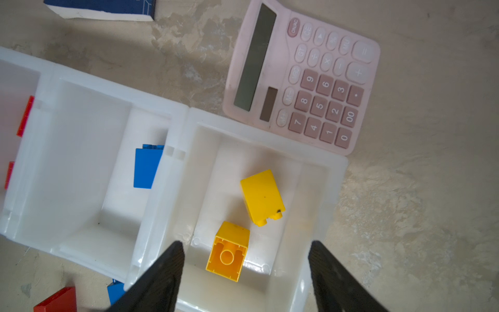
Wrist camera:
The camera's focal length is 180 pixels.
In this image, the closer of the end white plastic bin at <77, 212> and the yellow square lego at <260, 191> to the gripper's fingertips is the yellow square lego.
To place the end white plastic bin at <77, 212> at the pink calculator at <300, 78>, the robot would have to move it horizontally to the right in the image.
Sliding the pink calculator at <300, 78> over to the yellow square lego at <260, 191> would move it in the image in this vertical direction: down.
